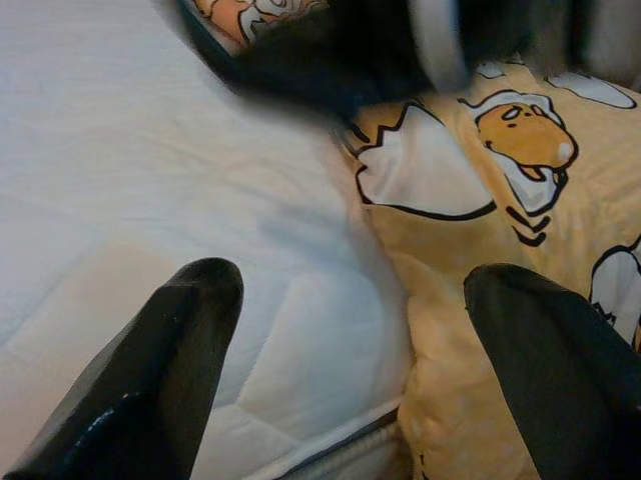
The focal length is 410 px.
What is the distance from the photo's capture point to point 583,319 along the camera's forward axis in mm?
69

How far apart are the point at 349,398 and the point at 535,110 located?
0.377 metres

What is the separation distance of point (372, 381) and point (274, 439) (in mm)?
70

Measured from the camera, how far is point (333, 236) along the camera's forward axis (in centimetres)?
29.3

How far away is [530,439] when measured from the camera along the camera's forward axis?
0.076 meters

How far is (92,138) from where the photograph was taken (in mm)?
334

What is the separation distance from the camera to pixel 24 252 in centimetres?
24.3

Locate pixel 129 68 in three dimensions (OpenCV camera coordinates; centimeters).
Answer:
(-21.4, -19.4, 43.6)

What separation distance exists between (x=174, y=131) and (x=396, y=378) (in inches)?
10.90

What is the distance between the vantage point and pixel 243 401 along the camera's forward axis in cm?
22.8

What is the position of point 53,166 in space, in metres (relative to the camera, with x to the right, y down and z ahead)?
(-0.205, -0.060, 0.302)

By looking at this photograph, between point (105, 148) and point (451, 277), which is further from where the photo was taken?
point (105, 148)

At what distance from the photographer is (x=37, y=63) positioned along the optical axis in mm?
416

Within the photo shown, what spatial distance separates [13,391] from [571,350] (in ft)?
0.778

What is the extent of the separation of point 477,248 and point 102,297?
0.802 feet

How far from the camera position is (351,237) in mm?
297

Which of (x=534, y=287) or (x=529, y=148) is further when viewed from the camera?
(x=529, y=148)

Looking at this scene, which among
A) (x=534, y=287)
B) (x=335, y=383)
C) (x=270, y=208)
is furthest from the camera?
(x=270, y=208)

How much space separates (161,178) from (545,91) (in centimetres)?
45.3

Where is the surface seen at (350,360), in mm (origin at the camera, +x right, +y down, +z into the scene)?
(16, 73, 255)

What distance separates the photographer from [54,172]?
0.975 feet

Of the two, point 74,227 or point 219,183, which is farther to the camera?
point 219,183

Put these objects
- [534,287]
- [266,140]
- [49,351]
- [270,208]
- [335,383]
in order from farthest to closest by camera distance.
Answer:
1. [266,140]
2. [270,208]
3. [335,383]
4. [49,351]
5. [534,287]
